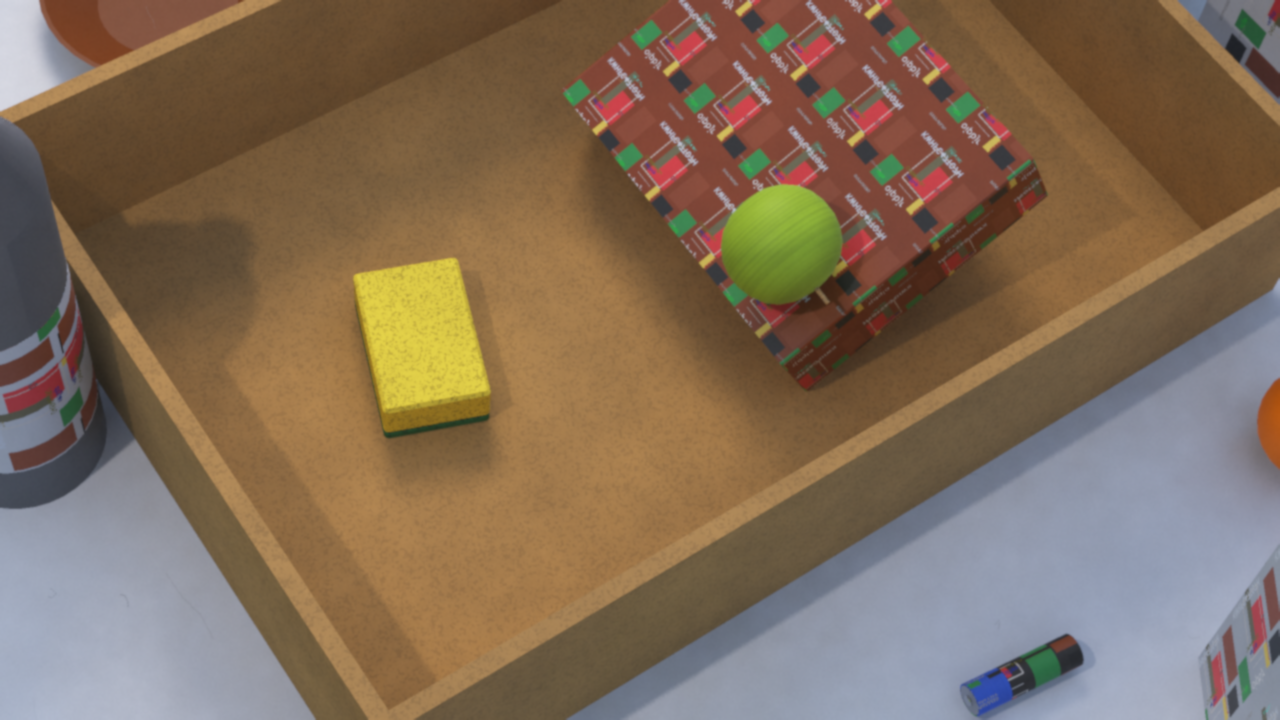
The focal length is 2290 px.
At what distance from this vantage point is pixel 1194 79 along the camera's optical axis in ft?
4.232

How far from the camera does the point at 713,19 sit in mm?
1284

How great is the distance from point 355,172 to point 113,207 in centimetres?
13.8

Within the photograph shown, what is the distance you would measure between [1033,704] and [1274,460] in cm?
19.8

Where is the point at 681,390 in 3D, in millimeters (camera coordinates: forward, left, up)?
(1267, -23, -17)

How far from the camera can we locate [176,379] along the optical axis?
124.7cm

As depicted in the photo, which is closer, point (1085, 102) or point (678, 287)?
point (678, 287)

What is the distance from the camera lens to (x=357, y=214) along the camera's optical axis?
131.1cm

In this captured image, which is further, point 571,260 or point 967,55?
point 967,55

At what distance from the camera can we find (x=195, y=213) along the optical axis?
130.3 centimetres

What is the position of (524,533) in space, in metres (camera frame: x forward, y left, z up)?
(1.215, 0.061, -0.092)

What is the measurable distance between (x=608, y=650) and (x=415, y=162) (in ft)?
1.152

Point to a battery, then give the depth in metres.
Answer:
(1021, 674), 1.179 metres

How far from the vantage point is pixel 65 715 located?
3.764ft

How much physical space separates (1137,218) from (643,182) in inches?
11.90

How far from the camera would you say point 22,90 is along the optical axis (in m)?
1.341

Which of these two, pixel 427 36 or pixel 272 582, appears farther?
pixel 427 36

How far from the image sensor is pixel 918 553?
4.037ft
